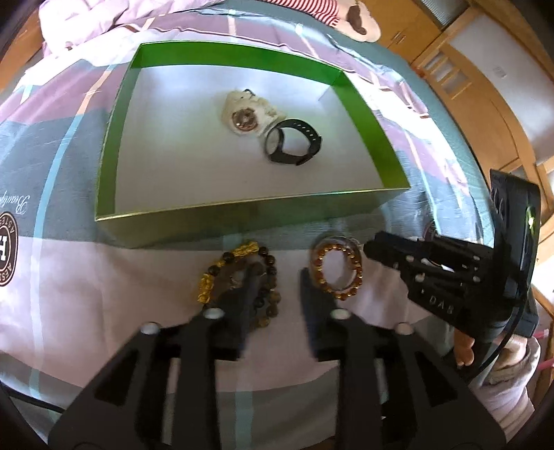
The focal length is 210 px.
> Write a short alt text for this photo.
A black gripper reaches toward beaded bracelets on a bedspread, beside an open box with two watch-like items inside.
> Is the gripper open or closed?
The gripper is open, with a gap between its two black fingers.
> What depth would a depth sensor at the camera report for the green box at 242,204 (millimetres)? Number only.
120
> What's the distance from my viewpoint to the white watch at 248,115 (millimetres)? Number only.
199
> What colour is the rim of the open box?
Green
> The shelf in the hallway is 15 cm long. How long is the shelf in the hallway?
The shelf in the hallway is 15 cm long.
